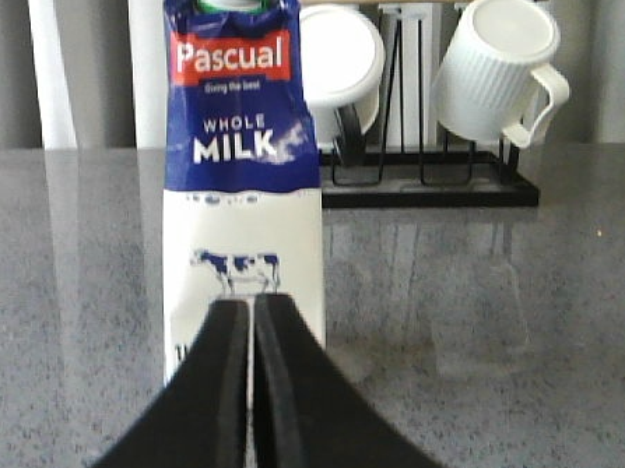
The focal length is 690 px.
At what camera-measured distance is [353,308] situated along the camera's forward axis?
42.4 centimetres

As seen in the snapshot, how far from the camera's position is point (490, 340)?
395 mm

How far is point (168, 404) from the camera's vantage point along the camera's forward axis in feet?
0.265

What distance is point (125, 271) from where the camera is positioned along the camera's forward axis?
46.4cm

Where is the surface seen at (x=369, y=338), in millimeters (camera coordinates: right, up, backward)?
(31, -57, -392)

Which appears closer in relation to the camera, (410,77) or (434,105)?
(434,105)

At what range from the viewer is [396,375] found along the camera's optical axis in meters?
0.362

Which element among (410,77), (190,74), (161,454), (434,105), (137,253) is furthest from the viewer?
(410,77)

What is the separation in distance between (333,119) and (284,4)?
0.251m

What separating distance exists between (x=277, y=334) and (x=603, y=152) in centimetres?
72.2

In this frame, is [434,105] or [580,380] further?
[434,105]

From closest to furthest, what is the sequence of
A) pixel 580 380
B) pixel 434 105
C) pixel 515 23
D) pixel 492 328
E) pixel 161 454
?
pixel 161 454 → pixel 580 380 → pixel 492 328 → pixel 515 23 → pixel 434 105

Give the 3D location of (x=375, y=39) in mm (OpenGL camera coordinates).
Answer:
(47, 145, -508)

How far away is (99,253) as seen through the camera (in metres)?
0.492

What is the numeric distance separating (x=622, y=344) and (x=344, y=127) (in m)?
0.227

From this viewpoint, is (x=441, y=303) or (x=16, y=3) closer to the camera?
(x=441, y=303)

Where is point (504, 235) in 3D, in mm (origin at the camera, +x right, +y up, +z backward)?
(144, 0, -536)

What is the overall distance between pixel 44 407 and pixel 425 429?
17.8 cm

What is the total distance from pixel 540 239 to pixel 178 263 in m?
0.333

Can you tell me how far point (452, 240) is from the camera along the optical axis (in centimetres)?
52.2

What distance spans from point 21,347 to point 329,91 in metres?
0.269

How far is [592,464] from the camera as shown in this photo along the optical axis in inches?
12.02

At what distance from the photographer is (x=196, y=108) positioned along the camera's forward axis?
26.6 centimetres
